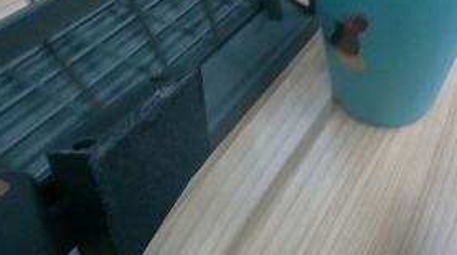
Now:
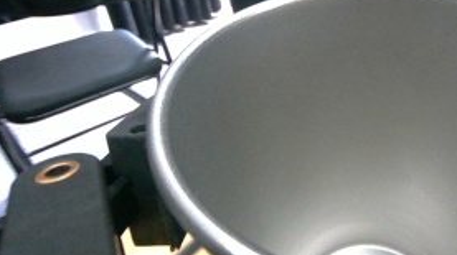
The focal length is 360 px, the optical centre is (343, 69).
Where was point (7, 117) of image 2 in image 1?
out of view
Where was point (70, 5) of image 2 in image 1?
out of view
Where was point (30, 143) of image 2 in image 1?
out of view
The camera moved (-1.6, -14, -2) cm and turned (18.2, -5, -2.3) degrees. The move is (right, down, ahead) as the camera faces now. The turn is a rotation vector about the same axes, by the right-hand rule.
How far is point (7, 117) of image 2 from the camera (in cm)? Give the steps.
Match in image 1: out of view, so can't triangulate
Depth by eye ≈ 81.6 cm
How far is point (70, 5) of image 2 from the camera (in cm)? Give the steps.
Match in image 1: out of view, so can't triangulate
Depth by eye ≈ 81.4 cm
